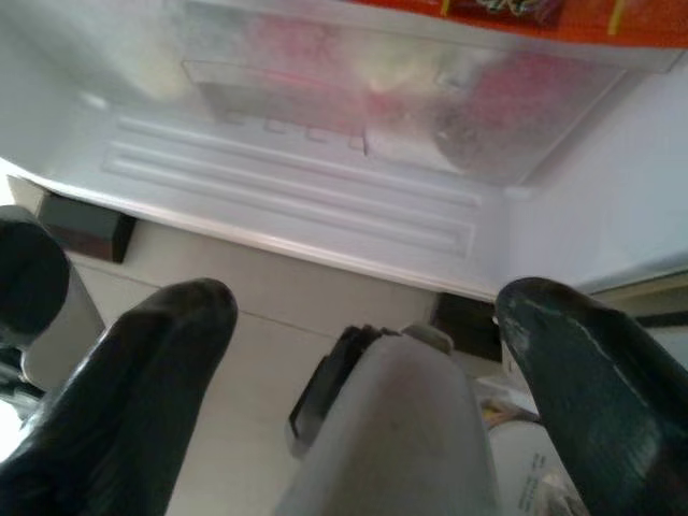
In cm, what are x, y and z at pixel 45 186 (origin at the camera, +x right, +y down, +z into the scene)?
(-37.3, -8.4, 53.5)

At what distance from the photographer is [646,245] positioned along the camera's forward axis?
0.799ft

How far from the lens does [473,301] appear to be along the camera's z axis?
48.9 centimetres

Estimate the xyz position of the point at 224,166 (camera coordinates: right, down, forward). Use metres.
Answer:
(-0.138, -0.100, 0.493)

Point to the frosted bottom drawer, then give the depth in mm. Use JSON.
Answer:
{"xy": [430, 117], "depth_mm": 367}

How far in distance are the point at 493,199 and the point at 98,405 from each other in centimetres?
44.8

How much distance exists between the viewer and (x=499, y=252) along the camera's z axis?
17.58 inches

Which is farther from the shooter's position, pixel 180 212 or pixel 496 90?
pixel 180 212

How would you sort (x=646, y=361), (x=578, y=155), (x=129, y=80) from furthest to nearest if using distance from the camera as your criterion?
(x=129, y=80), (x=578, y=155), (x=646, y=361)

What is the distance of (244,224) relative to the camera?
48.1cm

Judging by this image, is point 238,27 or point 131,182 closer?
point 238,27

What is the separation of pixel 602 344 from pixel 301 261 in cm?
49.6

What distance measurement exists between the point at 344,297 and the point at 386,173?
165 mm

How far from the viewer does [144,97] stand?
0.49 metres

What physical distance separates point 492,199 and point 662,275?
0.24 metres

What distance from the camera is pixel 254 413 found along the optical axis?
53.1cm

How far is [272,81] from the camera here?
1.258 ft

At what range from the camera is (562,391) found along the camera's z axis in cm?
7.9
